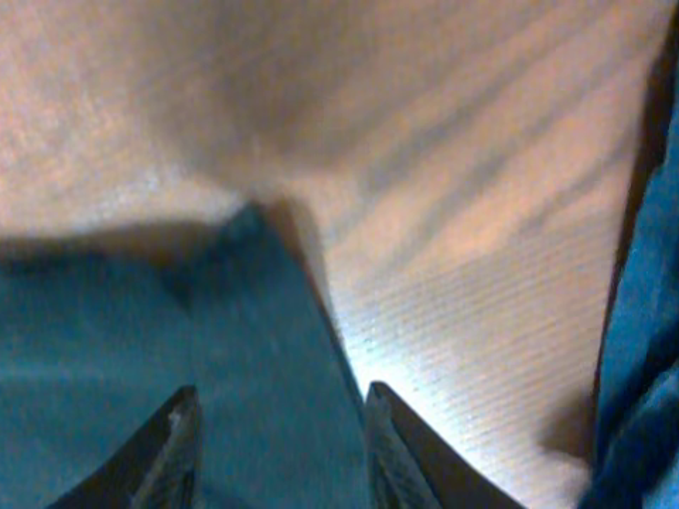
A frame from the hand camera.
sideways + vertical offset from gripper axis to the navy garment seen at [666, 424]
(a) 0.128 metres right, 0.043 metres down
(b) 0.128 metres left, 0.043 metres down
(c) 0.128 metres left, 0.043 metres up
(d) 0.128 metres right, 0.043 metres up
a
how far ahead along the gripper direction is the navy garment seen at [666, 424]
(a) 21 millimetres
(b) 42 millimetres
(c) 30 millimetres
b
